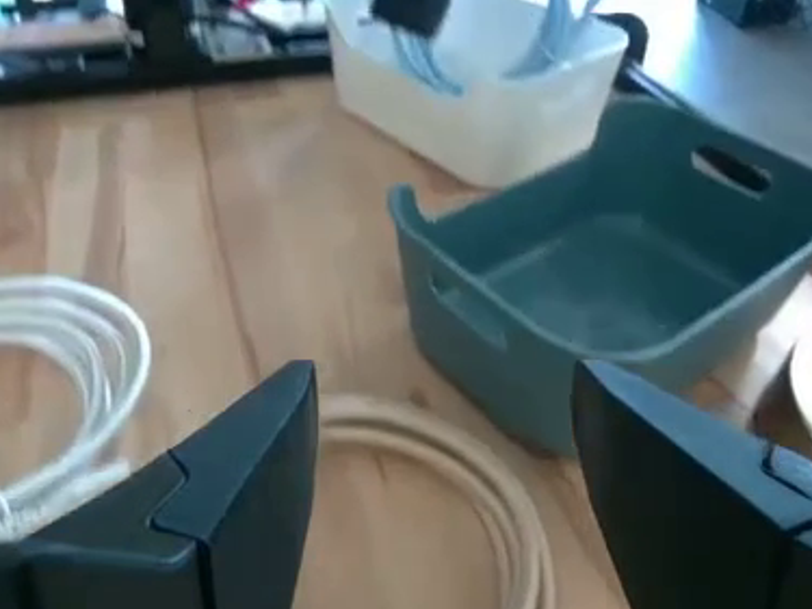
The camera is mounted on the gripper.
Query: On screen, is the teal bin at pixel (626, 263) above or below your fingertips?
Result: Above
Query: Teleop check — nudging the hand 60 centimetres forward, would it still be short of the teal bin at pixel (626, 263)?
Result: No
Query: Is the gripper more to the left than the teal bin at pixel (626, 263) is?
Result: Yes
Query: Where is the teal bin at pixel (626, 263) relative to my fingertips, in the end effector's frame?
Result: 12.3 centimetres right, 8.0 centimetres down, 29.2 centimetres forward
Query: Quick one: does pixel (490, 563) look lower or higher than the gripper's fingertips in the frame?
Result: Lower
